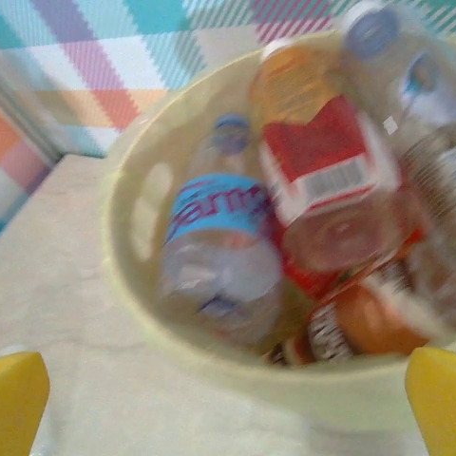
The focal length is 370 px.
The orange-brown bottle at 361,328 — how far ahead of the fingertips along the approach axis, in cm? Along the tool axis, the orange-brown bottle at 361,328 sits beyond the tool tip by 8.3 cm.
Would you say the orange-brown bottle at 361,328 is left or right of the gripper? In the photo, the orange-brown bottle at 361,328 is found to the right of the gripper.
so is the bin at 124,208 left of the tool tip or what yes
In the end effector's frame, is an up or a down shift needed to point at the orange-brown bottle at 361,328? To aim directly at the orange-brown bottle at 361,328, the end effector must shift, in its own frame, down.
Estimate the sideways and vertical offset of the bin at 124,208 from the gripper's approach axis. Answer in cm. The sideways and vertical offset from the gripper's axis to the bin at 124,208 is 7.0 cm to the left and 3.1 cm down.
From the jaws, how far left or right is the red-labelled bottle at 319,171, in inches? Measured sideways from the fingers, the position of the red-labelled bottle at 319,171 is 1.9 in to the right.
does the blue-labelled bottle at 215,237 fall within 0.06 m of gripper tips no
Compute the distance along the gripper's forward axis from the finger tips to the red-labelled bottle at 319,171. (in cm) In the pointing direction, the distance still to close between the jaws and the red-labelled bottle at 319,171 is 11.0 cm.
